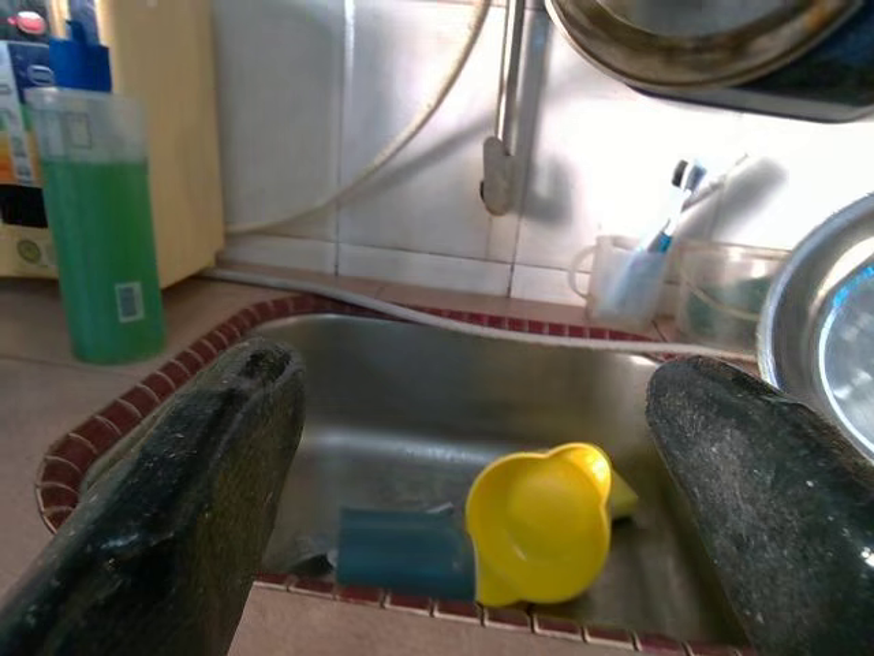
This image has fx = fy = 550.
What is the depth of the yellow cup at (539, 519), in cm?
38.8
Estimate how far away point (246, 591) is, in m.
0.08
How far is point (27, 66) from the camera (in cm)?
38.5
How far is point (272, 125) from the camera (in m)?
0.56
